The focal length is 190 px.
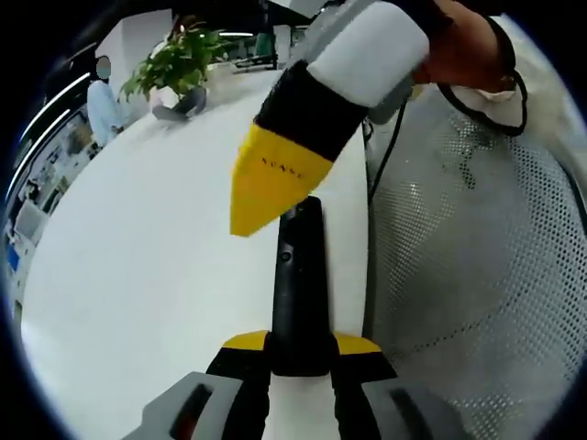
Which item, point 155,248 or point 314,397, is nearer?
point 314,397

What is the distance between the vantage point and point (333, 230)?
0.177m

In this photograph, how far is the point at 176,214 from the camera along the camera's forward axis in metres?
0.192

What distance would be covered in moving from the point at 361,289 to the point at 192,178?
0.826 ft

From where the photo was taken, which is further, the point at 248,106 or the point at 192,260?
the point at 248,106

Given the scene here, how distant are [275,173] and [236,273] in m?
0.118

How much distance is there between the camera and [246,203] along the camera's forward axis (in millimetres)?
65

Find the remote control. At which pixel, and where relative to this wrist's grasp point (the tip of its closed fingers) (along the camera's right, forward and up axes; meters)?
[300, 275], offset (0.000, -0.002, 0.025)

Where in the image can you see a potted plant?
[179, 60]

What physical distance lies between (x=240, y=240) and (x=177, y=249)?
0.230 ft

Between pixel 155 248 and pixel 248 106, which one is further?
pixel 248 106

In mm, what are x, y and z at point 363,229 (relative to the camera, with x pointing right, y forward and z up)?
(56, 177, 6)

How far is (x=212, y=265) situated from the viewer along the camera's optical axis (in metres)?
0.156

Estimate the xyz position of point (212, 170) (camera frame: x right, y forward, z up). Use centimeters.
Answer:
(-12.7, 23.7, 9.0)

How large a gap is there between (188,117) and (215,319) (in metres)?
0.539

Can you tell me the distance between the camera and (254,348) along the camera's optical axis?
3.20 inches

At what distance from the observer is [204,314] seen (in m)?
0.130

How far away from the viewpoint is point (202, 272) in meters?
0.151

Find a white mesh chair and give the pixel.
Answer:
(477,275)

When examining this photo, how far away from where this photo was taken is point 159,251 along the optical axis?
0.163 meters
